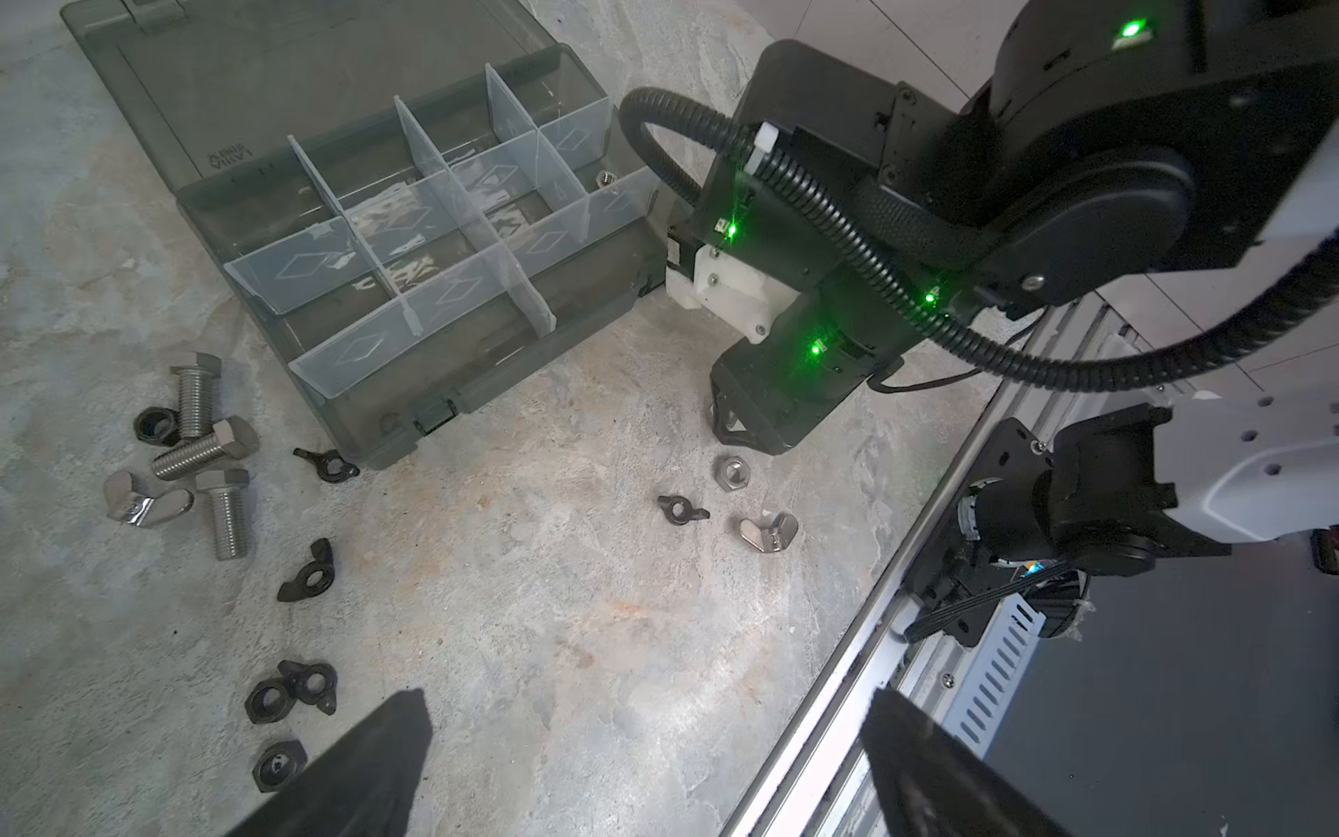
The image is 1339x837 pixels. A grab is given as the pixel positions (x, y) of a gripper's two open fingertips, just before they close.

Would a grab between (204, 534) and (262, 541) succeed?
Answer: Yes

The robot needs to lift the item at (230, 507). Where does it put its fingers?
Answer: [[192, 461], [289, 543]]

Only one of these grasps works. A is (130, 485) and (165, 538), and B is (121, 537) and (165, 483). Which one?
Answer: B

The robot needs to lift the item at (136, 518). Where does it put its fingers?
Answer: [[127, 545], [167, 479]]

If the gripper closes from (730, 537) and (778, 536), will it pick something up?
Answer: No

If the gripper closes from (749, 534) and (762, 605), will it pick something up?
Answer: No

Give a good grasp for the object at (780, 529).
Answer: [[762, 511], [769, 568]]

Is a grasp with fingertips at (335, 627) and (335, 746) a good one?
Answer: Yes

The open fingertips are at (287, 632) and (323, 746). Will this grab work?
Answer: Yes

